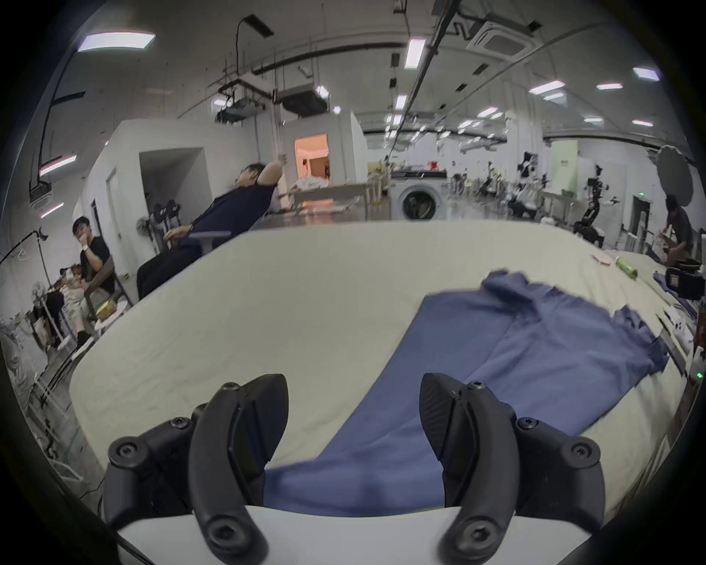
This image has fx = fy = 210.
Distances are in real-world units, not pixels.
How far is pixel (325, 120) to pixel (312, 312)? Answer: 7.277 metres.
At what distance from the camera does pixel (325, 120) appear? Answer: 5.347 metres.
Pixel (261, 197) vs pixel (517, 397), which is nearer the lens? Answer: Pixel (517, 397).
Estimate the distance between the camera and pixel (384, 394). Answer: 0.225 metres.
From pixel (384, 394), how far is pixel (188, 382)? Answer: 0.296 metres.
